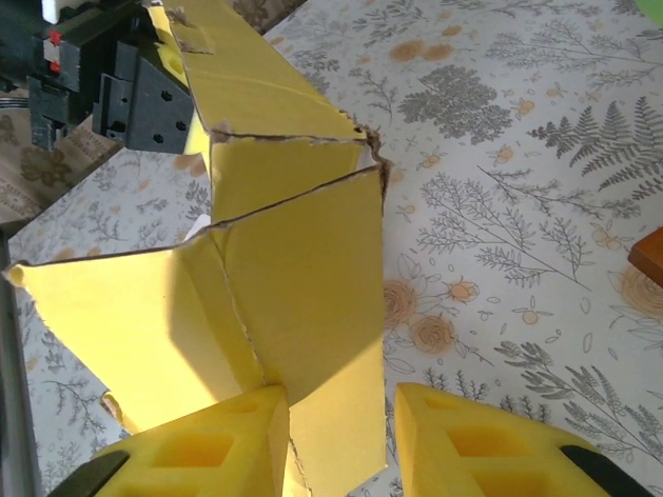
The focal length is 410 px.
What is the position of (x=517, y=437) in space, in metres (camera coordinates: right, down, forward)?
(0.030, 0.031, 0.066)

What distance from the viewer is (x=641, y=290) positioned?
25.1 centimetres

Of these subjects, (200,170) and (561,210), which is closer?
(561,210)

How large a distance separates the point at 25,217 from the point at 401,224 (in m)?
0.639

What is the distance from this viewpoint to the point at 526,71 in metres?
0.391

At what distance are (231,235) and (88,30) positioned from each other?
18.1 centimetres

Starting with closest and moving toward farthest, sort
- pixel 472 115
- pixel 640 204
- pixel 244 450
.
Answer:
pixel 244 450 < pixel 640 204 < pixel 472 115

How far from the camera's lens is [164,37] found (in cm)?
22.0

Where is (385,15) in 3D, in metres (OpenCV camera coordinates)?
(0.072, -0.314, 0.547)

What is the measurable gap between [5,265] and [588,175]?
703 mm

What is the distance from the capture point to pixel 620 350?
239 mm

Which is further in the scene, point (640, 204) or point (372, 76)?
point (372, 76)

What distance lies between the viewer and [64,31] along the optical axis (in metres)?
0.187

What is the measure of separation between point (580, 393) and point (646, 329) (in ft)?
0.184

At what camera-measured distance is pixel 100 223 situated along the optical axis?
0.529 m

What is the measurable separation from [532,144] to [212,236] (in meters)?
0.338

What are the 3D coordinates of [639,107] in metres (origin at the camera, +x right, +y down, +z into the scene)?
(0.246, -0.113, 0.322)

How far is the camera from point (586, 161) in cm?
31.4

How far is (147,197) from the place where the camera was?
520 millimetres

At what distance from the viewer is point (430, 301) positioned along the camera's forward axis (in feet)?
0.986

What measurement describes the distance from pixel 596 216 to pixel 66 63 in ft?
1.087

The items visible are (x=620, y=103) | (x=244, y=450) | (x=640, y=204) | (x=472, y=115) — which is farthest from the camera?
(x=472, y=115)

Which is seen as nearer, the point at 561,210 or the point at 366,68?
the point at 561,210
